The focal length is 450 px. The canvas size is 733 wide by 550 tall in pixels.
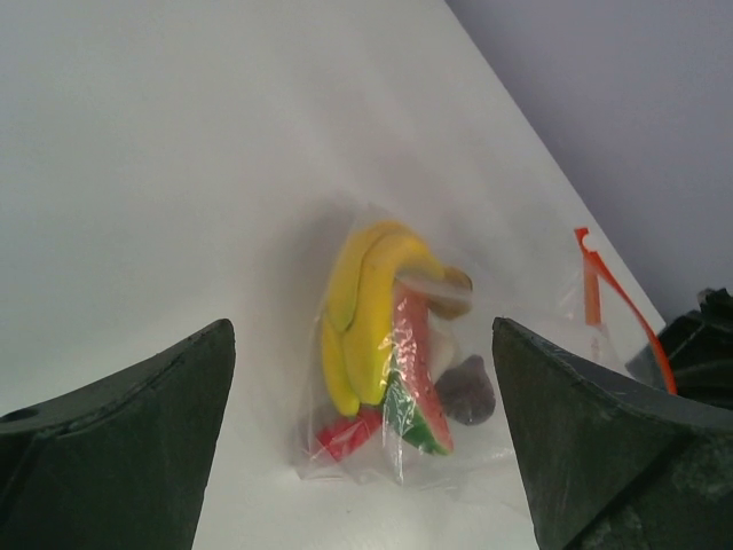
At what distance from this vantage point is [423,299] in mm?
352

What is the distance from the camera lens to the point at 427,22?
2.143ft

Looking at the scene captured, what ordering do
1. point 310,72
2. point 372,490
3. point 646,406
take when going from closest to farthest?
point 646,406 < point 372,490 < point 310,72

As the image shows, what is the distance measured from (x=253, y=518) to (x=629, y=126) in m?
0.691

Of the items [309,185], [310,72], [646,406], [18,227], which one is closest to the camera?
[646,406]

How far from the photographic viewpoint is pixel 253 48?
0.450 metres

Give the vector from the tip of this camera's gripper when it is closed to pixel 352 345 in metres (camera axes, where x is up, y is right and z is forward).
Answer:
(-0.029, -0.010, 0.157)

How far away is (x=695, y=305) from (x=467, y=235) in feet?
1.429

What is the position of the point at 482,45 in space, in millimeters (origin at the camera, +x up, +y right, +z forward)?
(388, 190, 746)

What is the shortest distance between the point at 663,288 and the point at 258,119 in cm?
65.5

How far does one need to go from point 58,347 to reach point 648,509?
30.5 cm

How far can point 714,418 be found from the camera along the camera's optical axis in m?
0.068

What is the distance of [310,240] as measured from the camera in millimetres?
391

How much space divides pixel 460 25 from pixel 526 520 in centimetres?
68.8

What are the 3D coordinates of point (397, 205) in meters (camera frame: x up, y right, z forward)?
(0.073, 0.029, 0.464)

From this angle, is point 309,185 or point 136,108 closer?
point 136,108

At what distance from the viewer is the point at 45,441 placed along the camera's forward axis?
6.1 centimetres

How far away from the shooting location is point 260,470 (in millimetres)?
296

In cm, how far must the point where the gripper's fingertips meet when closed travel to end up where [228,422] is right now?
19.3

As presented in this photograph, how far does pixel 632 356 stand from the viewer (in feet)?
1.883

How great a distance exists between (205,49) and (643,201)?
631mm

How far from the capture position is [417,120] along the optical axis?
54.1 cm

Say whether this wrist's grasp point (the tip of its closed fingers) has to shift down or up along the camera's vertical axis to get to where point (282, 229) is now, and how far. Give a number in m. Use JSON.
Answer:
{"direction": "up", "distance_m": 0.058}

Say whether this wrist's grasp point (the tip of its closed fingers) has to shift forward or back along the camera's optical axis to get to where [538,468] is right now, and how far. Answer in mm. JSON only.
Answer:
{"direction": "back", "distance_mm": 39}

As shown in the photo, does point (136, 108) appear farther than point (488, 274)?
No

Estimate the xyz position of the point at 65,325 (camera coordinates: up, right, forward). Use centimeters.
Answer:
(-3.1, -18.8, 27.3)

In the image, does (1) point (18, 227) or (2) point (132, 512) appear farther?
(1) point (18, 227)
